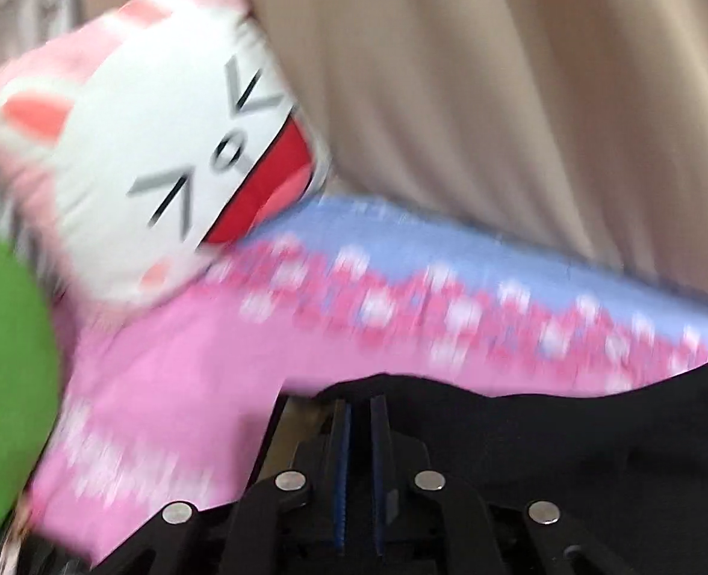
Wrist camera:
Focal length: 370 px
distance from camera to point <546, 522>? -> 5.8 cm
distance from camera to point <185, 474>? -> 23.5 cm
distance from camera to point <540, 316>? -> 37.8 cm
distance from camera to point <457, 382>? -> 31.3 cm
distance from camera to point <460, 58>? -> 29.8 cm
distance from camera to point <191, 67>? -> 28.9 cm
